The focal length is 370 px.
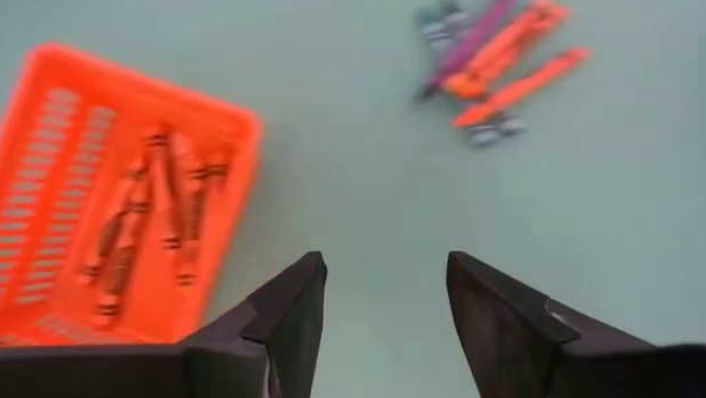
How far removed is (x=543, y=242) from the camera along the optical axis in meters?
0.223

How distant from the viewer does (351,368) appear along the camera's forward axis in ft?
0.735

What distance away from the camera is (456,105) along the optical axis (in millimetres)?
229

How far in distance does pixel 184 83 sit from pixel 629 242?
28.9cm

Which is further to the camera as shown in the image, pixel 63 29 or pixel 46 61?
pixel 63 29

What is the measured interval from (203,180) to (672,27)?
0.986ft

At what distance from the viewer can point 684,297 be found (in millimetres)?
216

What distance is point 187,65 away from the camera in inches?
9.31

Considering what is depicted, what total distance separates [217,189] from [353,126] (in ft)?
0.302

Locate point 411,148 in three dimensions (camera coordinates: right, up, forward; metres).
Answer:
(0.036, 0.031, 0.229)

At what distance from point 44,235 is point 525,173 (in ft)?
0.920

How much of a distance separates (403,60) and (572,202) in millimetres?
134

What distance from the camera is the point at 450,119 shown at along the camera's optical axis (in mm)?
229

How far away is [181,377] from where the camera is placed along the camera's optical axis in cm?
3.5

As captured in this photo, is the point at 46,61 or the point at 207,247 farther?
the point at 207,247

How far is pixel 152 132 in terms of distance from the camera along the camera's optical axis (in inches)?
9.04

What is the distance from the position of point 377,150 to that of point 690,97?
191 mm

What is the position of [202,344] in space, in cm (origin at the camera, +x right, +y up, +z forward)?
(-2.3, -2.2, 5.6)

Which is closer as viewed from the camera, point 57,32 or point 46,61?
point 46,61

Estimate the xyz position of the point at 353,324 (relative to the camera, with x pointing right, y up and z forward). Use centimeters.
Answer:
(0.0, -7.7, 22.6)

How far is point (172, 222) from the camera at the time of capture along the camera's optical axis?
0.746ft
